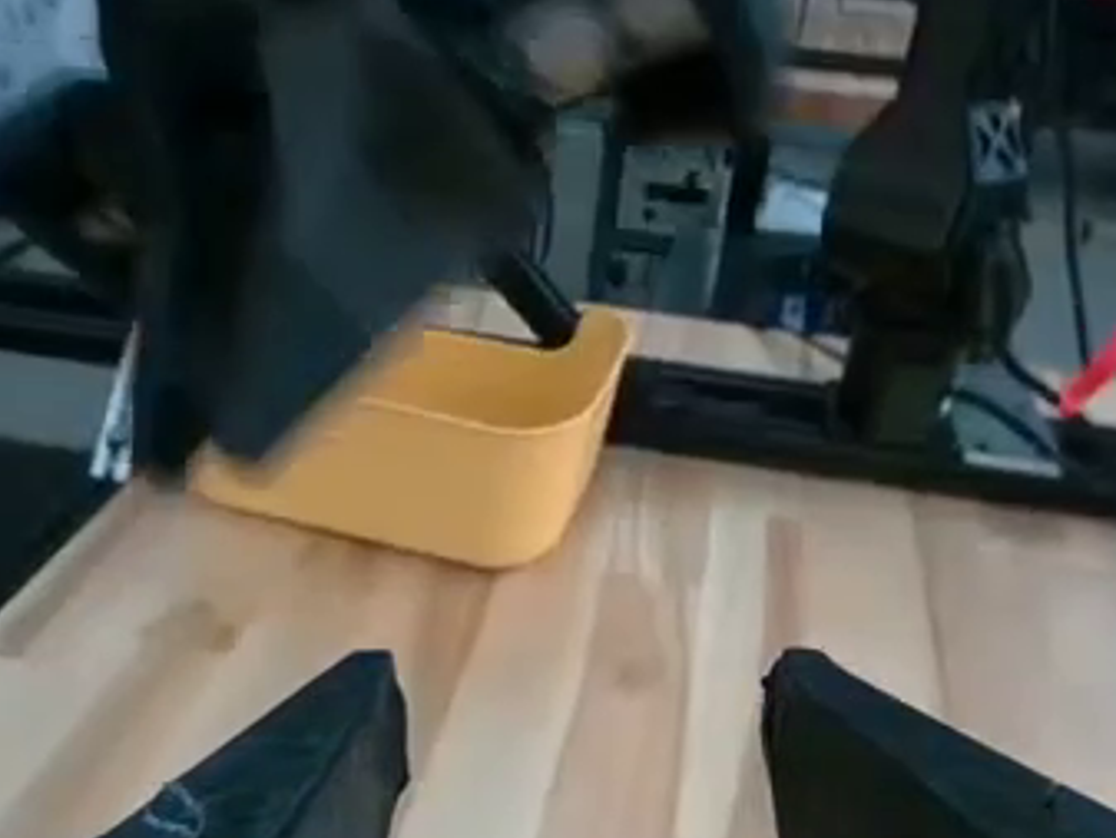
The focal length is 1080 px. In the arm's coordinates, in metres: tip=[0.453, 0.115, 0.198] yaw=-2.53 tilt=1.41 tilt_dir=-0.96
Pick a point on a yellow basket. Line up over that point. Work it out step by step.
Yellow basket: pixel (442, 465)
Going straight down, the gripper lands: below the picture
Offset right in the picture ≈ -0.027 m
Offset up in the picture ≈ 0.308 m
Picture right, in the arm's axes = (cos(yaw), sin(yaw)) = (cos(-2.53), sin(-2.53)) = (-0.819, -0.574)
Picture up, in the arm's axes = (-sin(yaw), cos(yaw)) = (0.574, -0.819)
Move = offset right · picture right + offset up · picture up = -0.027 · (-0.819, -0.574) + 0.308 · (0.574, -0.819) = (0.199, -0.237) m
Goal = tip + move = (0.453, 0.115) + (0.199, -0.237) = (0.652, -0.122) m
Distance to move = √(0.199² + (-0.237)²) = 0.309 m
Lined up before the move (within 0.02 m)? 0.309 ≥ 0.02, so no
